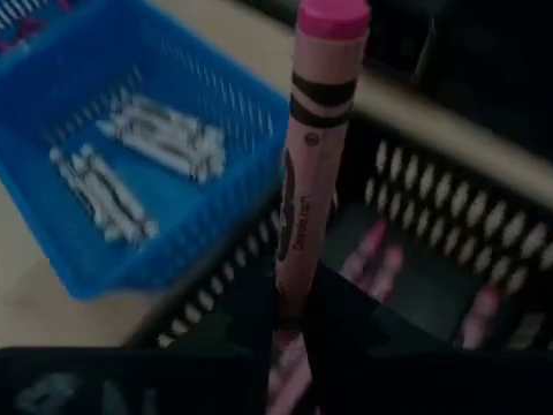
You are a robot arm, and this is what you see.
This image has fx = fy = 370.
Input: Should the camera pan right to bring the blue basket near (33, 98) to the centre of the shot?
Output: No
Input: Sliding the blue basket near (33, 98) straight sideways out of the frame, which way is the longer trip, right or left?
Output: Right
